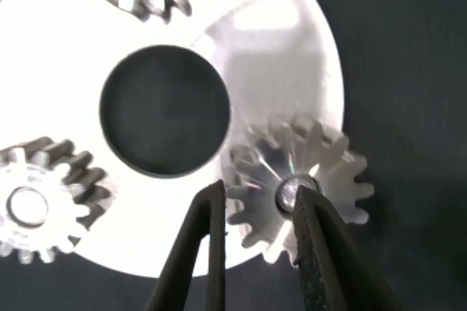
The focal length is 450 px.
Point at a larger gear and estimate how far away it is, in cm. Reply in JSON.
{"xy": [293, 159], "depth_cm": 14.4}
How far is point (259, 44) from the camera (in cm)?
17.4
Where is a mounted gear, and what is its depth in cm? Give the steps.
Position in the image: (42, 198)
Edge pixels: (19, 146), (54, 255)
Span in the image = √((54 − 19)² + (255 − 146)²) = 114 px
Physical span ≈ 4.1 cm
Distance = focal length × physical span / span in the image = 450 × 4.1 / 114 = 16.2 cm
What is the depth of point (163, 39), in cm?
17.1
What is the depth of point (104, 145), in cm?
18.0
